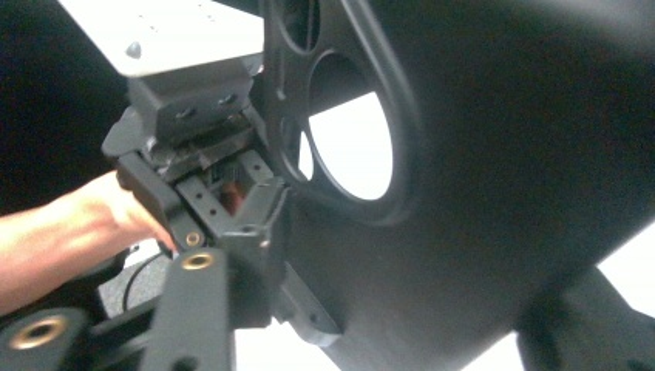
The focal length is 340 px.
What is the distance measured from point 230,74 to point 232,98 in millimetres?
12

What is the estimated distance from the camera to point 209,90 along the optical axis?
144mm

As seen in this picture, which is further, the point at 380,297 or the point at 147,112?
the point at 147,112

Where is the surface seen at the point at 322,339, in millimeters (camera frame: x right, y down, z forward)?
(-2, 59, 128)

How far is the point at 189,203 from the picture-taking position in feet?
0.501

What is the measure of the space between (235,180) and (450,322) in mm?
127

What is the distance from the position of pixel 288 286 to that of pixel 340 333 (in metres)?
0.027

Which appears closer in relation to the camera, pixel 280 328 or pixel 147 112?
pixel 147 112

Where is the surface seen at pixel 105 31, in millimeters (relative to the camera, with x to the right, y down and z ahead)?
(-76, -53, 115)

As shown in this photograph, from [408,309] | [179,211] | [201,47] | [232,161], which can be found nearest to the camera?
[408,309]

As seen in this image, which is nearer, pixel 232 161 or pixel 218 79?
pixel 218 79

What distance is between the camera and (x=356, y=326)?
0.122m

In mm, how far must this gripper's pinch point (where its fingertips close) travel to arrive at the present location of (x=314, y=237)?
19

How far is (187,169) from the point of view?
0.157 m

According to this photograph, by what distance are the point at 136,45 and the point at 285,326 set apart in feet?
0.772

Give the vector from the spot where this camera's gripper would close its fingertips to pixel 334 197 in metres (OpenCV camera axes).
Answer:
(-0.007, -0.003, -0.009)

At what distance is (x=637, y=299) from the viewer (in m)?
0.237

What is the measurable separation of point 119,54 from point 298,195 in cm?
7.7

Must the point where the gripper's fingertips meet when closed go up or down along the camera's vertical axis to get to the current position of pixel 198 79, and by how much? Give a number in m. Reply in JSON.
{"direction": "up", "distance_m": 0.051}

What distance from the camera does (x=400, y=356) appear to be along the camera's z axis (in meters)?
0.110

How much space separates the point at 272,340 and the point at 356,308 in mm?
185

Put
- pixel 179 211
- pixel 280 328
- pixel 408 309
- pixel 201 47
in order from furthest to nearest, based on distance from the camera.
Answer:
pixel 280 328 → pixel 179 211 → pixel 201 47 → pixel 408 309

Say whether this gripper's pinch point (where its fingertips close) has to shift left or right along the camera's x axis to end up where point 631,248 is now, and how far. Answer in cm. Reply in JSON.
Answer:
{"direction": "right", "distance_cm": 23.1}

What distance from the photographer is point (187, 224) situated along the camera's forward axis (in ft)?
0.465

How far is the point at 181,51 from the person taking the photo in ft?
0.397

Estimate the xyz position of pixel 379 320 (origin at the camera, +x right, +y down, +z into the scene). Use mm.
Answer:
(17, 45, 111)

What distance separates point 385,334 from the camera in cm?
11.2
